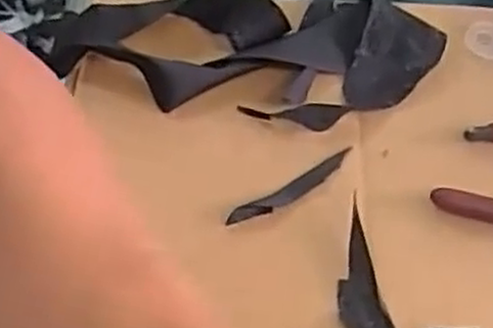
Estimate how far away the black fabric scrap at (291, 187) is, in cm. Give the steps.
Opposite edges: (224, 222), (348, 154)
True size ≈ 5.9 cm
Size in pixels = sqrt((348 - 224)^2 + (222 - 154)^2) = 141 px
Focal length ≈ 780 px
Distance = focal length * true size / size in pixels = 780 * 5.9 / 141 = 32.6 cm
